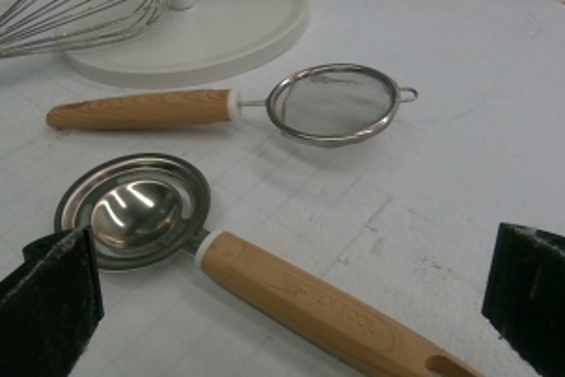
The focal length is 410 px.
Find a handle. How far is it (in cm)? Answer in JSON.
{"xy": [358, 335], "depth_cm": 13.5}
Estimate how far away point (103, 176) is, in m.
0.203
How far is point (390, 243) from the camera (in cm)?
17.5
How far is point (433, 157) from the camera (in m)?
0.205
